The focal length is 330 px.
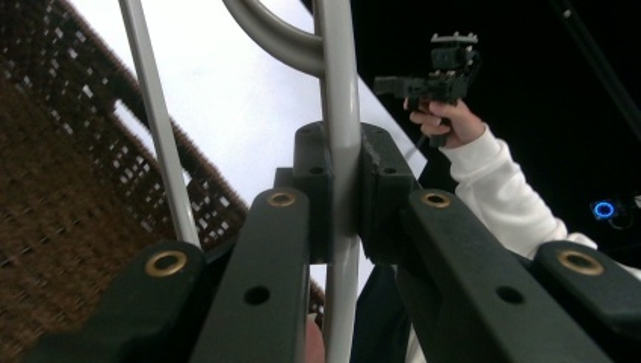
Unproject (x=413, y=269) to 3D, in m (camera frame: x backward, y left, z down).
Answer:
(-0.081, -0.023, 0.022)

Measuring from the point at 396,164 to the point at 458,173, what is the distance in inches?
20.50

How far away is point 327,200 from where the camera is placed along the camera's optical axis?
8.6 centimetres

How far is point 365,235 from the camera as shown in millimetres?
93

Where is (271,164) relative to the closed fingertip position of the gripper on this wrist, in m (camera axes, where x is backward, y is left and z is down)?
(-0.319, 0.069, -0.018)

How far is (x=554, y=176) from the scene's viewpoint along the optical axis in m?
1.068

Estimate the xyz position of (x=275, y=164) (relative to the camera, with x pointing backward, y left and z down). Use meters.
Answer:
(-0.432, 0.059, -0.023)

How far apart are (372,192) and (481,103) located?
1.114 m

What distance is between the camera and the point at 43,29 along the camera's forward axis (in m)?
0.234

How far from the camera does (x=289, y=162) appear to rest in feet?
1.469

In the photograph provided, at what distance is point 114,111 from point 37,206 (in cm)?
9.3

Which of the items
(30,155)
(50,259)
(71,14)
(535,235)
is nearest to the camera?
(71,14)

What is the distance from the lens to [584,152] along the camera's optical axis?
0.994 metres

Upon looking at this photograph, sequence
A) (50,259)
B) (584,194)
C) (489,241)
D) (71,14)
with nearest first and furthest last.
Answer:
1. (489,241)
2. (71,14)
3. (50,259)
4. (584,194)

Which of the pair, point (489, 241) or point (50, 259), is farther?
point (50, 259)

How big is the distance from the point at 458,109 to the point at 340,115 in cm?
46.1

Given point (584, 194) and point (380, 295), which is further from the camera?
point (584, 194)

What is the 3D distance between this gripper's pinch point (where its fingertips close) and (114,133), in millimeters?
227

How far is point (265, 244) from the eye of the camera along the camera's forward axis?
6.4cm

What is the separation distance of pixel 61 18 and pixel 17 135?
0.350 ft

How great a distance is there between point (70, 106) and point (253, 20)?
0.246 m

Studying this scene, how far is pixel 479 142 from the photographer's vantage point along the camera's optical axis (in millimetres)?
525

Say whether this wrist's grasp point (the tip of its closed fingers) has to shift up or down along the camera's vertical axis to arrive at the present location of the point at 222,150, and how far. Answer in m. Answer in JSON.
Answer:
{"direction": "up", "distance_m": 0.032}

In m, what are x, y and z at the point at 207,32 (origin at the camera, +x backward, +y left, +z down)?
(-0.461, 0.159, -0.211)

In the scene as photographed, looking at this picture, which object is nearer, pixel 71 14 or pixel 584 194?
pixel 71 14

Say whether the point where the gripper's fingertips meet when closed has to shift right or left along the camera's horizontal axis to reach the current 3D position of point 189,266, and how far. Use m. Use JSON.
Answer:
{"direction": "left", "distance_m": 0.029}

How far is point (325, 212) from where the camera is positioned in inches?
3.43
